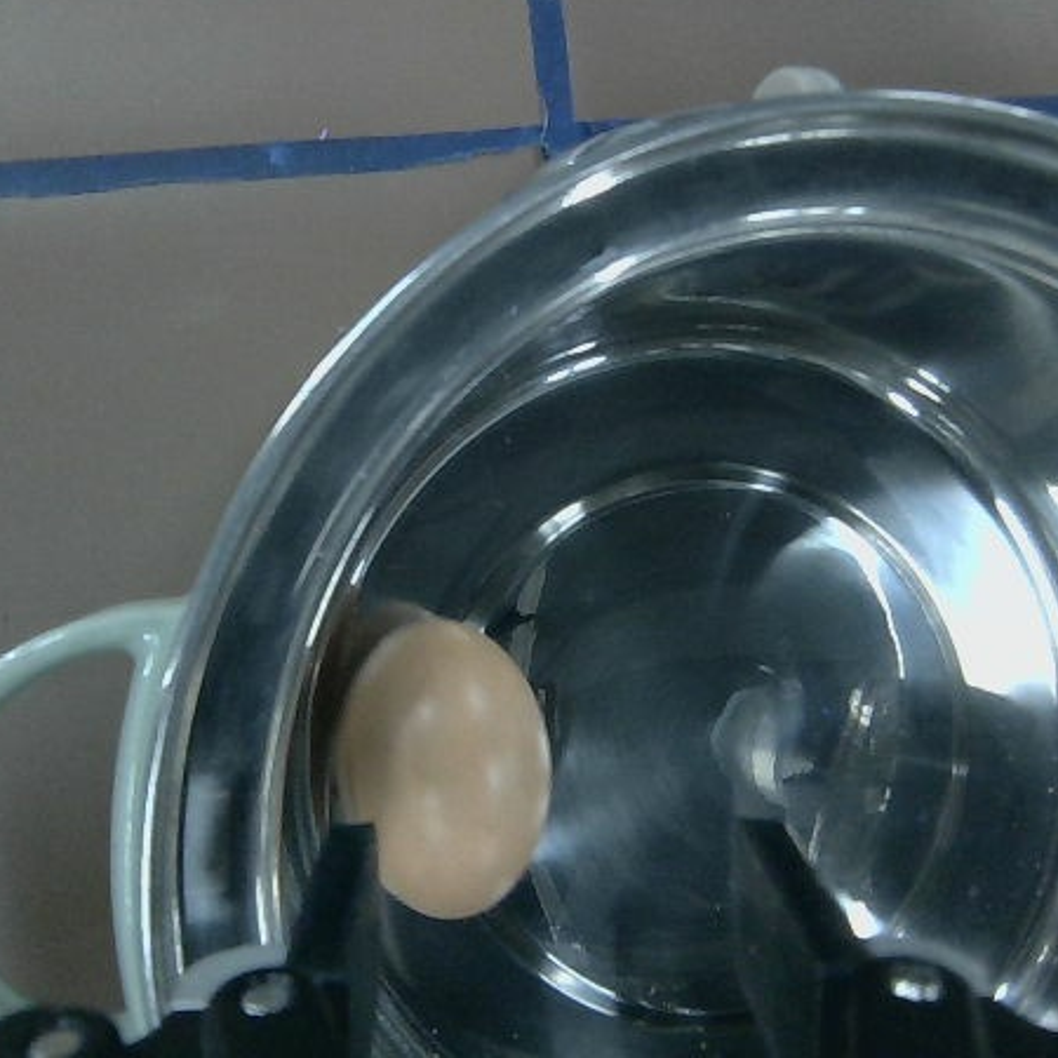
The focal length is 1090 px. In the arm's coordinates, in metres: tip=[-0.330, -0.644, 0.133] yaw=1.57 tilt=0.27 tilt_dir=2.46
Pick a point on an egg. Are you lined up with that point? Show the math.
Egg: at (440, 751)
Going straight down, the gripper lands at: (489, 818)
Gap right in the image ~ -0.009 m
Gap up in the image ~ 0.013 m
Image right, in the arm's axes = (cos(yaw), sin(yaw)) = (cos(1.57), sin(1.57)) = (0.001, 1.000)
Image up, in the arm's axes = (-sin(yaw), cos(yaw)) = (-1.000, 0.001)
Move = gap right * image right + gap up * image up = -0.009 * (0.001, 1.000) + 0.013 * (-1.000, 0.001) = (-0.013, -0.009) m
Target = tip + move = (-0.330, -0.644) + (-0.013, -0.009) = (-0.343, -0.653) m
Distance to move = sqrt((-0.013)**2 + (-0.009)**2) = 0.016 m
Lined up (within 0.02 m)? 0.016 < 0.02, so yes
